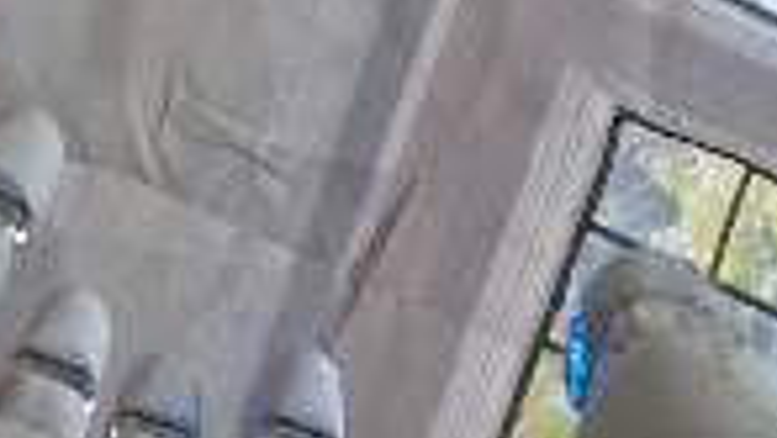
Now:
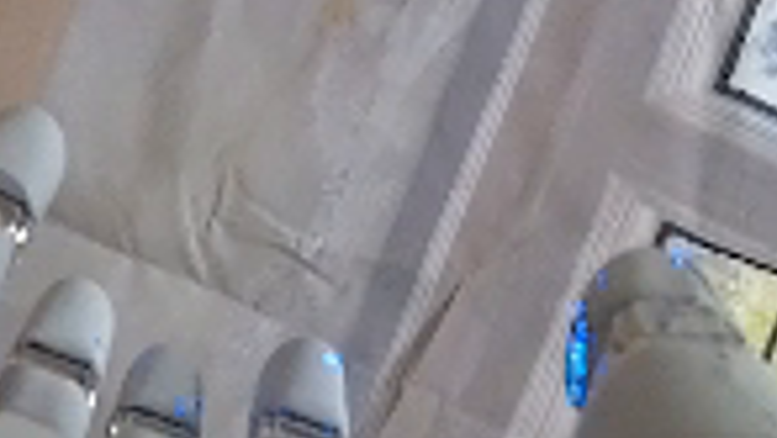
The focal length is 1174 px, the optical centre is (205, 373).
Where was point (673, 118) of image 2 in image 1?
[626, 2]
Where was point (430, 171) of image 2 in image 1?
[381, 64]
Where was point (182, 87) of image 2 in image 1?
out of view
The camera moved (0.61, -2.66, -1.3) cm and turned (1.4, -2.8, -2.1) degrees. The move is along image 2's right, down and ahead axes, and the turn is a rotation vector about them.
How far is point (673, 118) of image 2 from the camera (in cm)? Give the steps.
Match in image 1: (626, 2)
Lens distortion: small, but non-square pixels can throw off triangulation
Depth by eye ≈ 54.5 cm
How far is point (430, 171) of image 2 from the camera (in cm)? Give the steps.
Match in image 1: (381, 64)
Lens distortion: small, but non-square pixels can throw off triangulation
Depth by eye ≈ 54.3 cm
